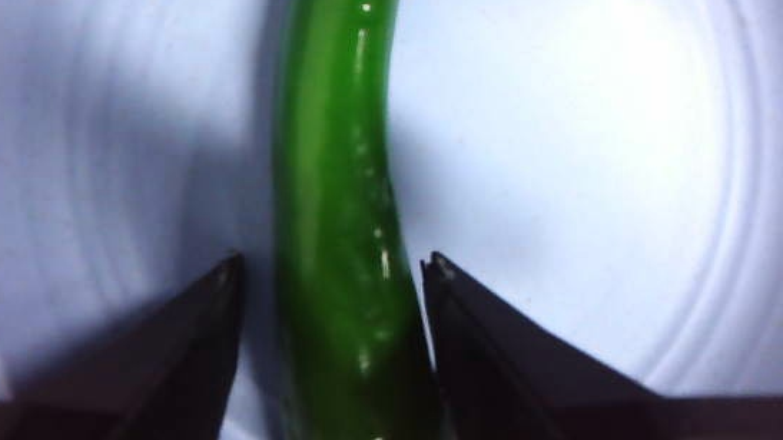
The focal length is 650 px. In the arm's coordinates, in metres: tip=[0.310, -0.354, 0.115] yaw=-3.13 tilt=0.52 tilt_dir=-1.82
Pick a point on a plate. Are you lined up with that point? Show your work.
Plate: pixel (583, 86)
Spot straight below the gripper: (335, 275)
Error right in the image ≈ 0.067 m
Error up in the image ≈ 0.046 m
Image right, in the arm's axes = (cos(yaw), sin(yaw)) = (cos(-3.13), sin(-3.13)) = (-1.000, -0.012)
Image up, in the arm's axes = (-sin(yaw), cos(yaw)) = (0.012, -1.000)
Move = error right × image right + error up × image up = 0.067 × (-1.000, -0.012) + 0.046 × (0.012, -1.000) = (-0.066, -0.047) m
Target = tip + move = (0.310, -0.354) + (-0.066, -0.047) = (0.244, -0.401) m
Distance to move = √((-0.066)² + (-0.047)²) = 0.081 m
Lined up (within 0.02 m)? 0.081 ≥ 0.02, so no
